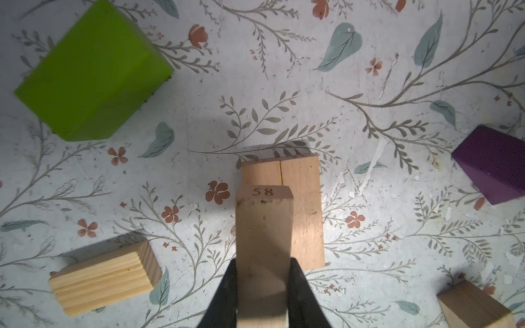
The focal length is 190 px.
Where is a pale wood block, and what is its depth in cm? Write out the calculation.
Position in the image: (123, 274)
Opposite edges: (98, 256), (113, 302)
Size in the image = √((113 − 98)² + (302 − 256)²) = 48 px
Real size ≈ 3.1 cm
Depth = focal length × real size / size in the image = 190 × 3.1 / 48 = 12.3 cm
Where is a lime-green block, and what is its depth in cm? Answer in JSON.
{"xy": [104, 69], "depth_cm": 8.7}
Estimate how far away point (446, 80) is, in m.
0.13
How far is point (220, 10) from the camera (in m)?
0.11
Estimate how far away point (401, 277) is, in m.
0.15
